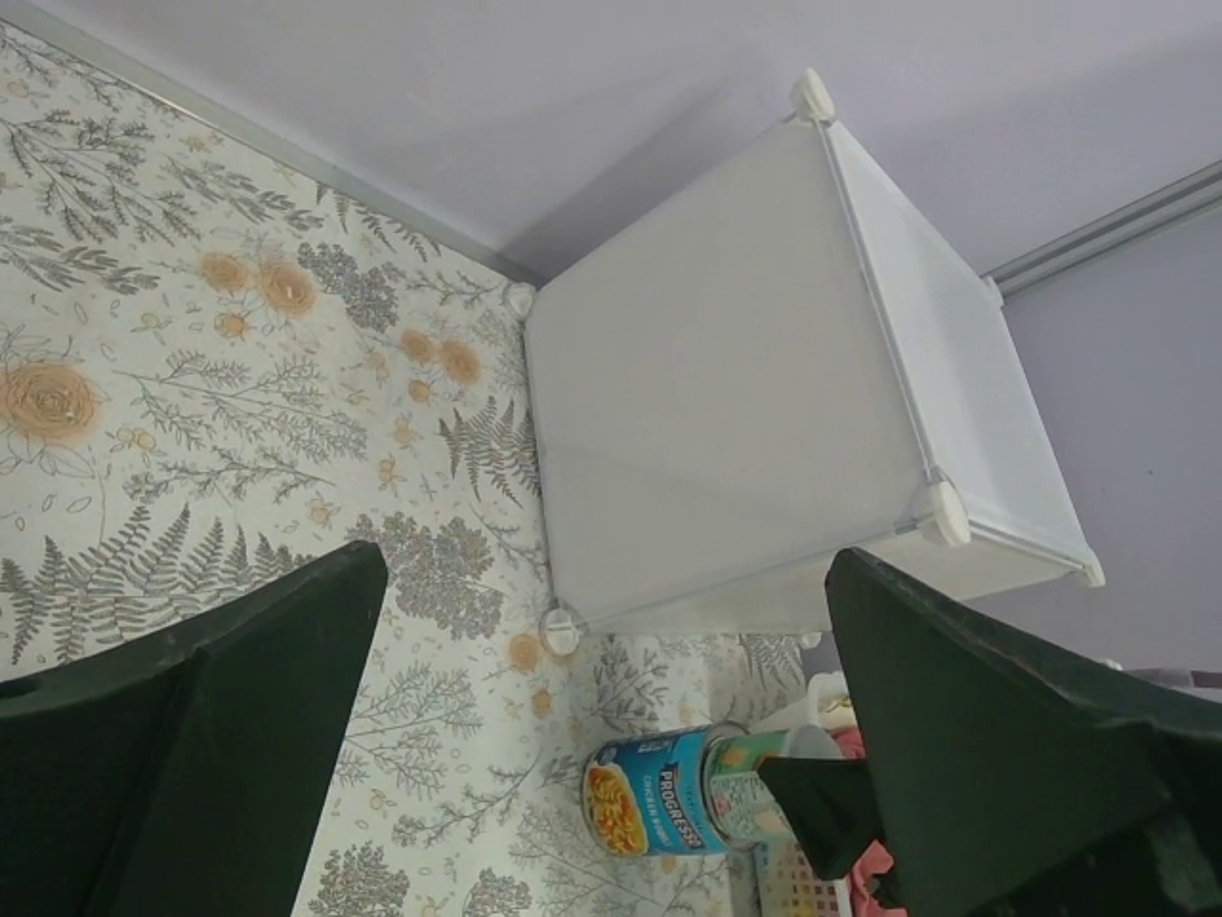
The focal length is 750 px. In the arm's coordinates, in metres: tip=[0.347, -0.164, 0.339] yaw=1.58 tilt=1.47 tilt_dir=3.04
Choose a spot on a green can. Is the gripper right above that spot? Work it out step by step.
Green can: at (760, 778)
Spot straight below the gripper: (78, 760)
Offset right in the picture ≈ 0.313 m
Offset up in the picture ≈ 0.011 m (as if seen from straight overhead; perspective puts the point's pixel below the landing spot)
Picture right, in the arm's axes = (cos(yaw), sin(yaw)) = (cos(1.58), sin(1.58)) = (-0.009, 1.000)
Picture up, in the arm's axes = (-sin(yaw), cos(yaw)) = (-1.000, -0.009)
Move = offset right · picture right + offset up · picture up = 0.313 · (-0.009, 1.000) + 0.011 · (-1.000, -0.009) = (-0.014, 0.313) m
New position = tip + move = (0.347, -0.164) + (-0.014, 0.313) = (0.333, 0.149) m
Length of the move = √((-0.014)² + 0.313²) = 0.313 m
Lined up (within 0.02 m)? 0.313 ≥ 0.02, so no
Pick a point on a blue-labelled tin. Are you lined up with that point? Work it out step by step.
Blue-labelled tin: at (669, 788)
Spot straight below the gripper: (78, 760)
Offset right in the picture ≈ 0.321 m
Offset up in the picture ≈ 0.014 m (as if seen from straight overhead; perspective puts the point's pixel below the landing spot)
Picture right, in the arm's axes = (cos(yaw), sin(yaw)) = (cos(1.58), sin(1.58)) = (-0.009, 1.000)
Picture up, in the arm's axes = (-sin(yaw), cos(yaw)) = (-1.000, -0.009)
Move = offset right · picture right + offset up · picture up = 0.321 · (-0.009, 1.000) + 0.014 · (-1.000, -0.009) = (-0.017, 0.321) m
New position = tip + move = (0.347, -0.164) + (-0.017, 0.321) = (0.330, 0.157) m
Length of the move = √((-0.017)² + 0.321²) = 0.321 m
Lined up (within 0.02 m)? 0.321 ≥ 0.02, so no
